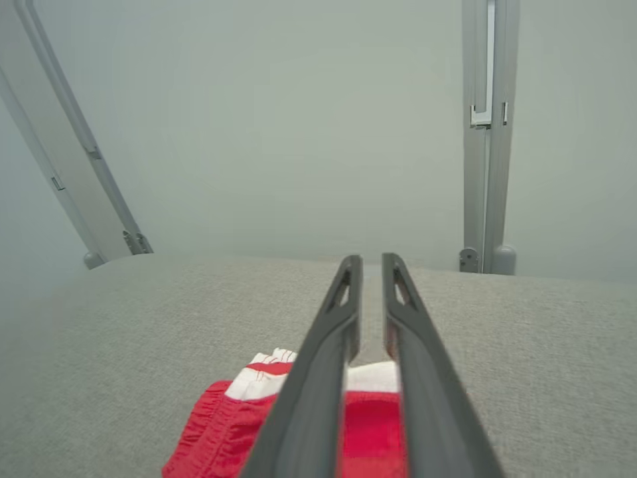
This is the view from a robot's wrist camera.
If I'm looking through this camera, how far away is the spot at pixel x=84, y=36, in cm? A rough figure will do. 83 cm
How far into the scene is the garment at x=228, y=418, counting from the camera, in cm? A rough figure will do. 20 cm
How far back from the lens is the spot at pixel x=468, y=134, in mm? 526 mm
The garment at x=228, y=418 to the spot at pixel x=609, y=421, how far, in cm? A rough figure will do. 23 cm
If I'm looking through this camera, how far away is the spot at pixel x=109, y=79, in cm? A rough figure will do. 85 cm
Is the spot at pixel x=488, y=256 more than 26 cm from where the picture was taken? Yes
